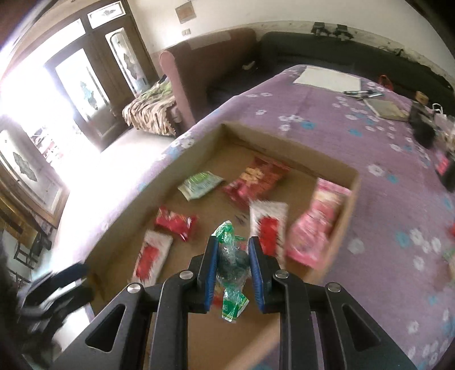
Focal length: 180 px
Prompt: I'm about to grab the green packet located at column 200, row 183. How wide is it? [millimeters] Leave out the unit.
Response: 28

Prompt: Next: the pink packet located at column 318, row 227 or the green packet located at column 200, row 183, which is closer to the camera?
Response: pink packet

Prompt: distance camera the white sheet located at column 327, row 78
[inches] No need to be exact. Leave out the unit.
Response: 15

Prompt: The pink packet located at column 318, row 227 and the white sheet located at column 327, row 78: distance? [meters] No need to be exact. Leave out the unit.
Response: 0.48

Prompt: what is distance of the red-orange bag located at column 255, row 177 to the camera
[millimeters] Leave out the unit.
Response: 190

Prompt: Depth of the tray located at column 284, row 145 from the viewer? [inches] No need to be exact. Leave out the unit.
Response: 8

